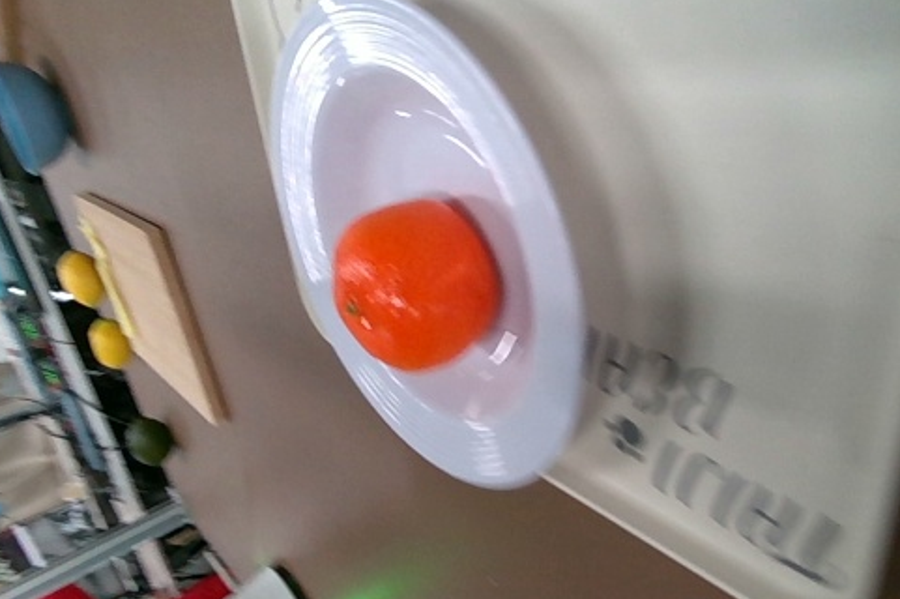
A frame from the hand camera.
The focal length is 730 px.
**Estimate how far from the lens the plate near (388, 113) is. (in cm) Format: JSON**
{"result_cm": 32.7}

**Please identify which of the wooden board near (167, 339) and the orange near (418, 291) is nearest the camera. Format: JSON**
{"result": "orange"}

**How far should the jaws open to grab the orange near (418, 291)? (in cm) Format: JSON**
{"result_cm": 7.0}

